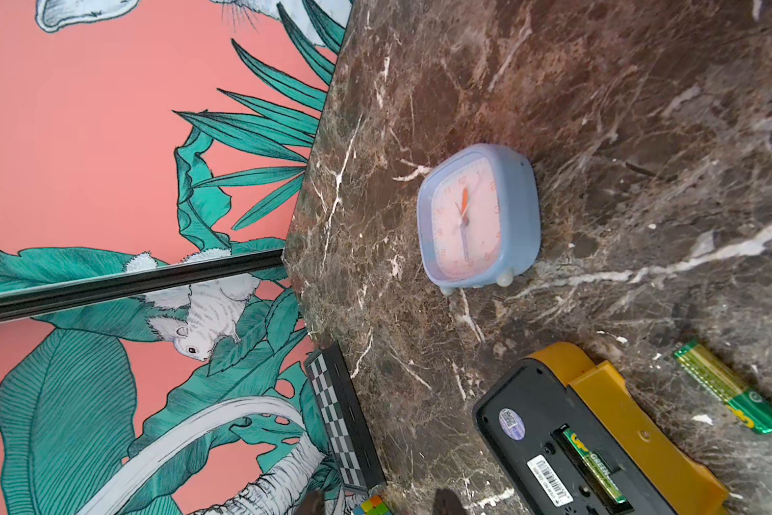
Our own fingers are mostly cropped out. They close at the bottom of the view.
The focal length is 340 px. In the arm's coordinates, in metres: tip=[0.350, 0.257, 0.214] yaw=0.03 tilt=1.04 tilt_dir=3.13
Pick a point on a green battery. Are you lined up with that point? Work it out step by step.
Green battery: pixel (758, 413)
Going straight down, the gripper lands at: (691, 328)
Error right in the picture ~ 0.037 m
Error up in the picture ~ -0.023 m
Picture right, in the arm's axes = (cos(yaw), sin(yaw)) = (cos(0.03), sin(0.03)) = (1.000, 0.030)
Picture up, in the arm's axes = (-sin(yaw), cos(yaw)) = (-0.030, 1.000)
Move = error right * picture right + error up * picture up = 0.037 * (1.000, 0.030) + (-0.023) * (-0.030, 1.000) = (0.038, -0.022) m
Goal = tip + move = (0.350, 0.257) + (0.038, -0.022) = (0.388, 0.235) m
Length of the move = sqrt(0.038**2 + (-0.022)**2) = 0.044 m
Lined up (within 0.02 m)? 0.044 >= 0.02, so no
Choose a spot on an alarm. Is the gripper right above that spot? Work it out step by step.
Alarm: pixel (479, 226)
Going straight down, the gripper lands at: (691, 328)
Error right in the picture ~ -0.122 m
Error up in the picture ~ 0.034 m
Picture right, in the arm's axes = (cos(yaw), sin(yaw)) = (cos(0.03), sin(0.03)) = (1.000, 0.030)
Picture up, in the arm's axes = (-sin(yaw), cos(yaw)) = (-0.030, 1.000)
Move = error right * picture right + error up * picture up = -0.122 * (1.000, 0.030) + 0.034 * (-0.030, 1.000) = (-0.123, 0.030) m
Goal = tip + move = (0.350, 0.257) + (-0.123, 0.030) = (0.227, 0.287) m
Length of the move = sqrt((-0.123)**2 + 0.030**2) = 0.127 m
Lined up (within 0.02 m)? 0.127 >= 0.02, so no
